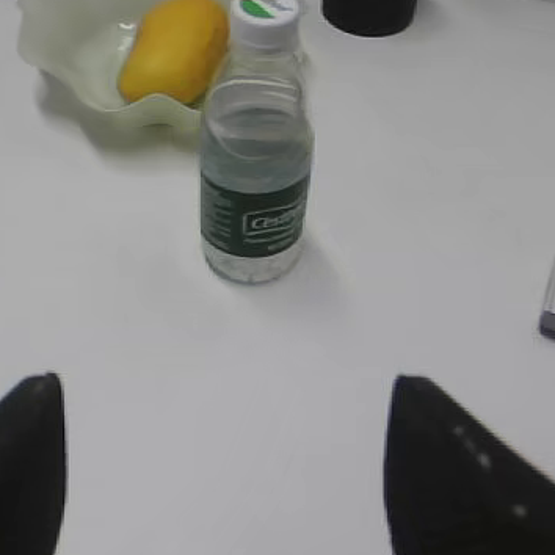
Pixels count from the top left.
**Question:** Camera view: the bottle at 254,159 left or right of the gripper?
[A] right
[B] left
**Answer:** [A] right

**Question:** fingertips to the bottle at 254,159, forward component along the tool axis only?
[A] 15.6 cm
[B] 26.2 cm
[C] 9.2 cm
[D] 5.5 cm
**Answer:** [B] 26.2 cm

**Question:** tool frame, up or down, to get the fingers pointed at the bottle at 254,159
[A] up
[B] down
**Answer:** [B] down

